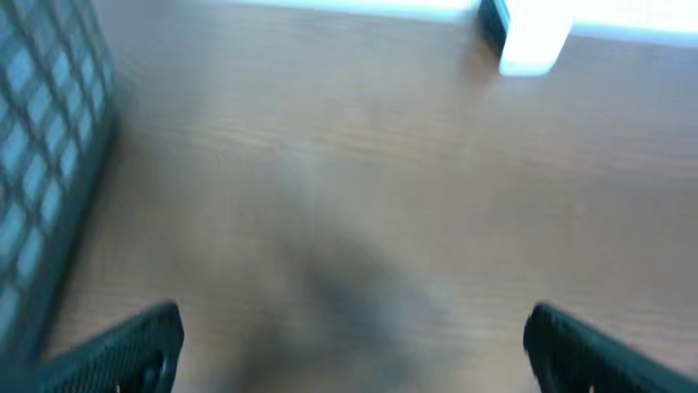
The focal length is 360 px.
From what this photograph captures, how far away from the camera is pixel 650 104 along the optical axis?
48.2 centimetres

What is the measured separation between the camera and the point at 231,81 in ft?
1.36

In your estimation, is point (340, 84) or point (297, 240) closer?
point (297, 240)

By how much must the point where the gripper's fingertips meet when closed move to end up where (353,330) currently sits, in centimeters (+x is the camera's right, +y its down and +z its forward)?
(0.3, 5.9, 15.2)

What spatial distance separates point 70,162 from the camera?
252 mm

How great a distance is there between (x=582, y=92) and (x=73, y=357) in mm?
585

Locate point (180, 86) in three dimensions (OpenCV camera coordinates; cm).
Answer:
(-19.3, -12.5, 39.7)

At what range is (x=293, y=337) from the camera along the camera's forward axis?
239mm

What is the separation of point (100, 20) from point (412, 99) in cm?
43.2

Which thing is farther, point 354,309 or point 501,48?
point 501,48

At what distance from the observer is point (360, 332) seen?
0.810 feet

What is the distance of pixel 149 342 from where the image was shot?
0.08 meters

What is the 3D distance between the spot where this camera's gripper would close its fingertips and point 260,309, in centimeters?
17.3

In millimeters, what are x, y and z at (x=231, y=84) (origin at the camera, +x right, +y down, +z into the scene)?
(-139, -131, 410)

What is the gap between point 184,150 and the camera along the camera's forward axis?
1.106 feet

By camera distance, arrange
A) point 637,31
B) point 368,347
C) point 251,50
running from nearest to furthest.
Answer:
point 368,347
point 251,50
point 637,31

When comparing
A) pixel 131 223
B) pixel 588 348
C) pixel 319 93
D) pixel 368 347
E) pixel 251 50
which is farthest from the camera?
pixel 251 50

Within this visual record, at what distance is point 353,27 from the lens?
0.53m

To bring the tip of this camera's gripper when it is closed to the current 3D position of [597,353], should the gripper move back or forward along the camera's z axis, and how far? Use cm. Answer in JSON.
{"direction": "back", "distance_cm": 2.9}

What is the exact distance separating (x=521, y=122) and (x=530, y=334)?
1.272ft

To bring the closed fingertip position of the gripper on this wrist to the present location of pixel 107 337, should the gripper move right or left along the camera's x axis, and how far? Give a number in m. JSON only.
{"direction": "left", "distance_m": 0.049}

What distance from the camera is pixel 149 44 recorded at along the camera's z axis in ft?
1.47

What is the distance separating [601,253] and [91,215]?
433 mm

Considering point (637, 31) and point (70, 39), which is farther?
point (637, 31)

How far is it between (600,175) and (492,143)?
0.388 ft

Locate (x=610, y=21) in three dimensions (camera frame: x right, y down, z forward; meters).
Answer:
(0.434, -0.295, 0.587)

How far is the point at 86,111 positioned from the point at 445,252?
0.31 metres
